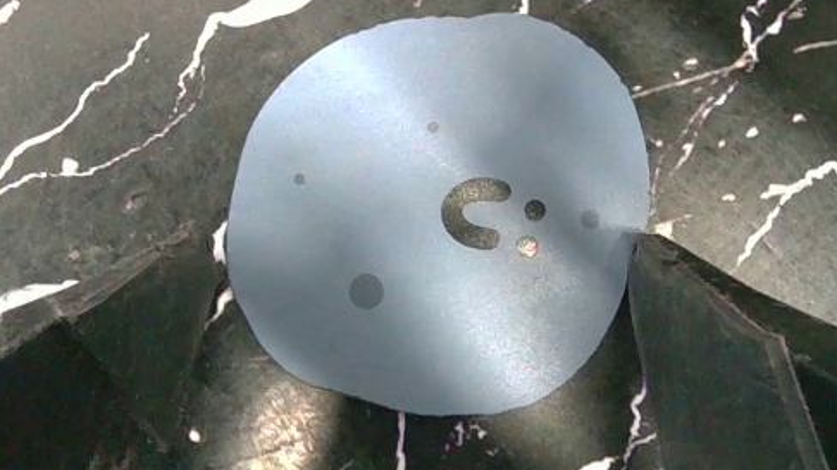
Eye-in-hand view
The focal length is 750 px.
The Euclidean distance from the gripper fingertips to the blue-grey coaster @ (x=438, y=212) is 1 centimeter.
